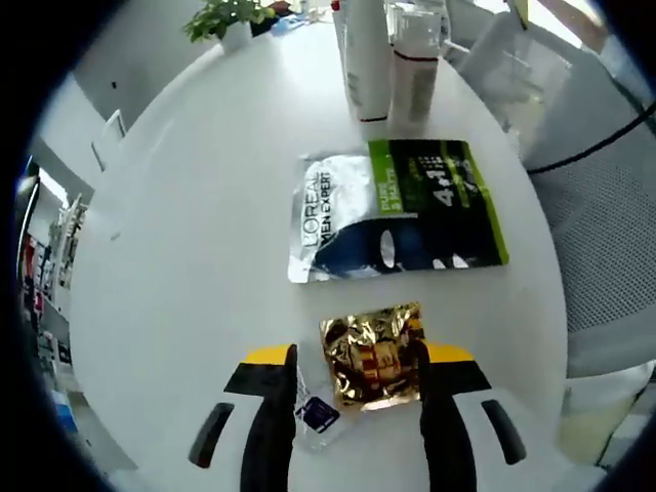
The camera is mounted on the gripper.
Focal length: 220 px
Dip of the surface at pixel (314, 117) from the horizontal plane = 0°
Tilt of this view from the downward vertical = 23°
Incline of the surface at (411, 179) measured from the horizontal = 0°
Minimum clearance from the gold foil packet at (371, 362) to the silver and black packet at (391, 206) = 1.9 centimeters
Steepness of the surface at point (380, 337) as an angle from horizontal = 5°
